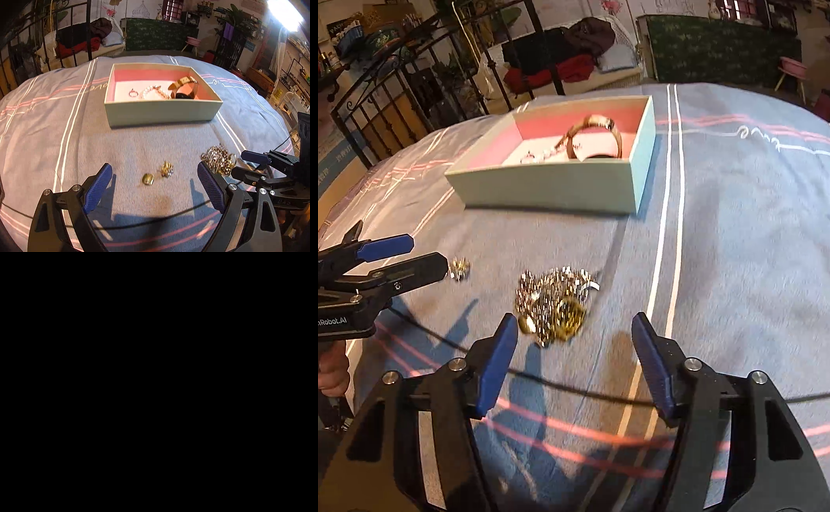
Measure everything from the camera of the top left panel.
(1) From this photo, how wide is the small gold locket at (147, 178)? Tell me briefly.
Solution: It's about 14 millimetres across.
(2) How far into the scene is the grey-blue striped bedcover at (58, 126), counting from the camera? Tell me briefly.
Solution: 178 millimetres.
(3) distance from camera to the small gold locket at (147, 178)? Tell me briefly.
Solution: That's 135 millimetres.
